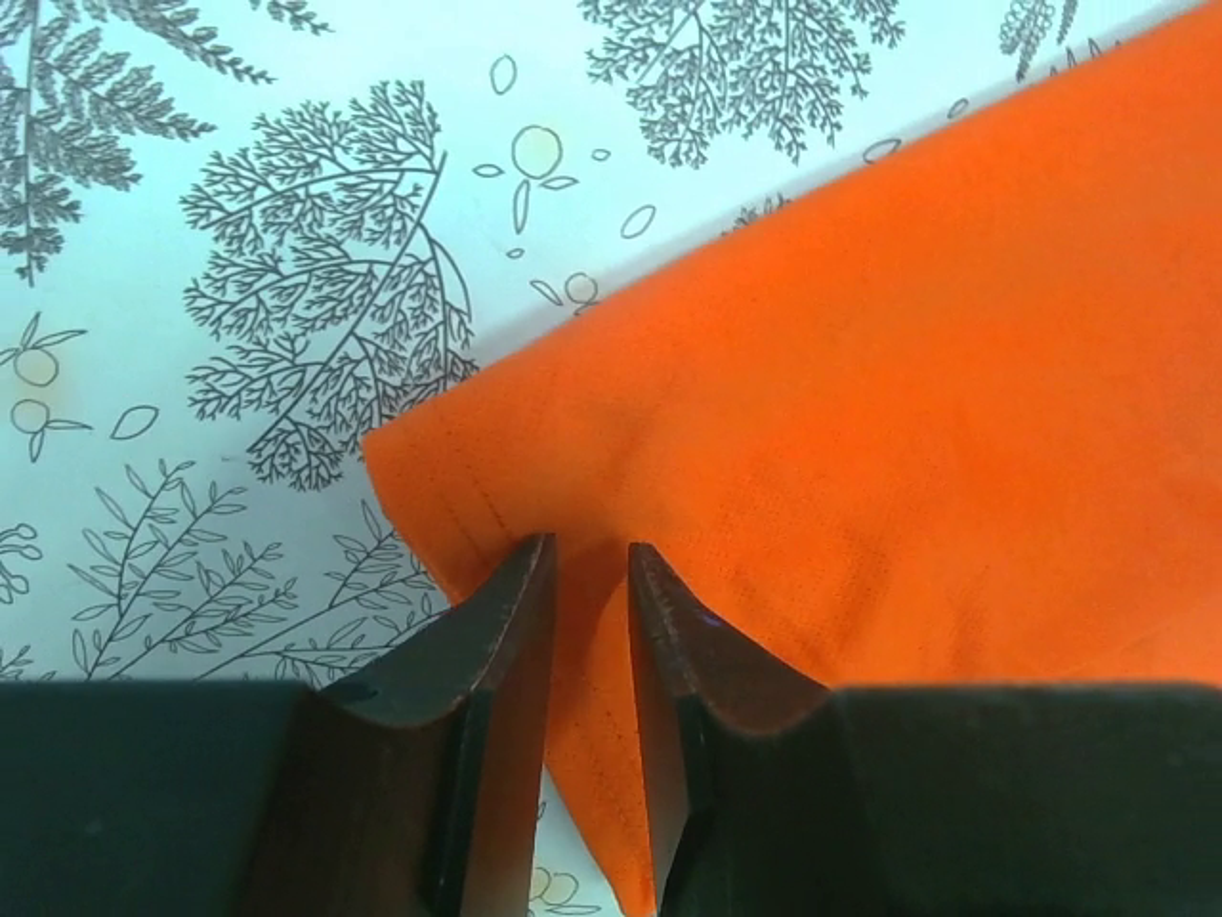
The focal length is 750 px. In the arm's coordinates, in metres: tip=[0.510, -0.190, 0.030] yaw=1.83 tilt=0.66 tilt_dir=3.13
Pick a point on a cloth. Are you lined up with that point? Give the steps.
Cloth: at (909, 419)
Where the gripper would land if it went straight down: (586, 551)
Offset right in the picture ≈ 0.069 m
Offset up in the picture ≈ 0.024 m
Picture right, in the arm's axes = (cos(yaw), sin(yaw)) = (cos(1.83), sin(1.83)) = (-0.256, 0.967)
Picture up, in the arm's axes = (-sin(yaw), cos(yaw)) = (-0.967, -0.256)
Move = offset right × picture right + offset up × picture up = 0.069 × (-0.256, 0.967) + 0.024 × (-0.967, -0.256) = (-0.041, 0.061) m
New position = tip + move = (0.510, -0.190) + (-0.041, 0.061) = (0.469, -0.129) m
Length of the move = √((-0.041)² + 0.061²) = 0.073 m
Lined up (within 0.02 m)? 0.073 ≥ 0.02, so no
